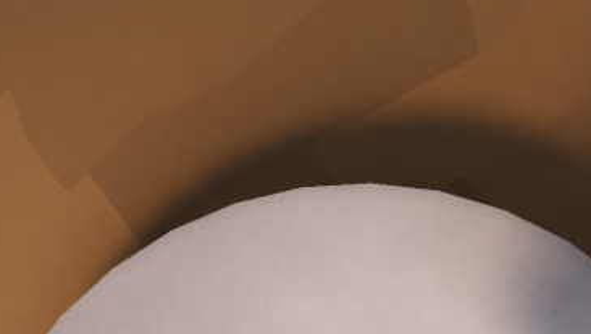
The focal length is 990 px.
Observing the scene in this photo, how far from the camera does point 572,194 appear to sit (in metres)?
0.226

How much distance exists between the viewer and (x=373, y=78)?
238mm

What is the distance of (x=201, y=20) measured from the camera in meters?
0.246

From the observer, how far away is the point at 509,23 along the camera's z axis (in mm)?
236

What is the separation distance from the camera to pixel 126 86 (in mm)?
245
